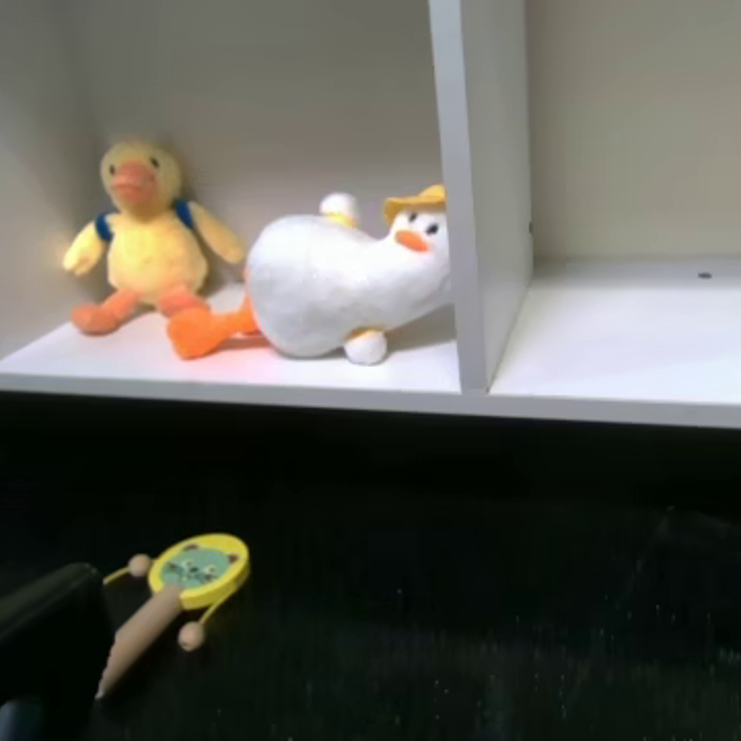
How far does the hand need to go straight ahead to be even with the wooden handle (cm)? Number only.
15.1
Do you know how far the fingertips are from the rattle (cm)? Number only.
27.7
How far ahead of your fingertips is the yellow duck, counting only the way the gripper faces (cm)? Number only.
36.3
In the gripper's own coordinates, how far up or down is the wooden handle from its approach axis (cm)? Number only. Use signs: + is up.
-17.2
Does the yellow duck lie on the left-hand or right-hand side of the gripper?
left
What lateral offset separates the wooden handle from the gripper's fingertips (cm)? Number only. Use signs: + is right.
-13.0
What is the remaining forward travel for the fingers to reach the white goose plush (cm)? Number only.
25.0
